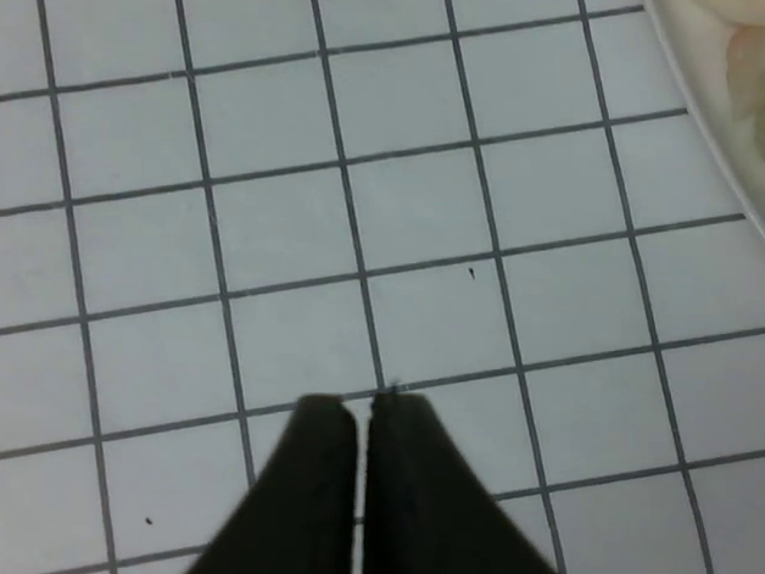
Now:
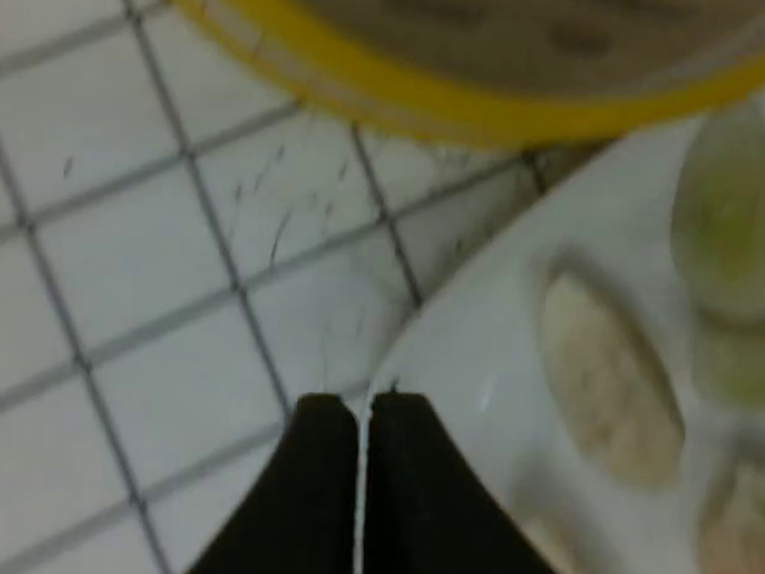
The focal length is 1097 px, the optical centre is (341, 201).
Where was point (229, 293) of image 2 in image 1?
out of view
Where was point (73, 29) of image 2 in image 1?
out of view
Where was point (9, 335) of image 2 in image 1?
out of view
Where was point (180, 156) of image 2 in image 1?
out of view
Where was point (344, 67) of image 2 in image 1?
out of view
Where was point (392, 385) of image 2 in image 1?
on the gripper
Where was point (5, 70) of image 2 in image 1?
out of view
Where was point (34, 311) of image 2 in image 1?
out of view
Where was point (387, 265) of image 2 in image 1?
out of view
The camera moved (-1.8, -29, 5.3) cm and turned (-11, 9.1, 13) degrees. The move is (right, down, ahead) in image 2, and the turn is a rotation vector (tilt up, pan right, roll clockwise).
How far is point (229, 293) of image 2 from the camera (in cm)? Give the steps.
Match in image 1: out of view, so can't triangulate
Depth: about 31.6 cm
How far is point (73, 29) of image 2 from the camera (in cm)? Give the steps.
Match in image 1: out of view, so can't triangulate
Depth: about 31.0 cm
